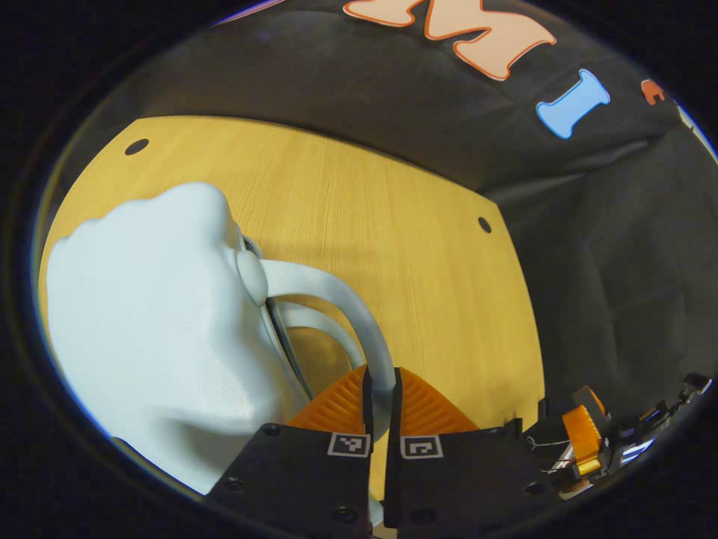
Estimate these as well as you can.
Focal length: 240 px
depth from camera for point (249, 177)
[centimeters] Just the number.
30.3
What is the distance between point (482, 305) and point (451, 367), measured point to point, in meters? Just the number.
0.169
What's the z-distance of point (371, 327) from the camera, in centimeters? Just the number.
12.9
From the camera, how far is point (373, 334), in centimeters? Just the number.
12.8
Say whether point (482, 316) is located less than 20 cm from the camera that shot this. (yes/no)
no
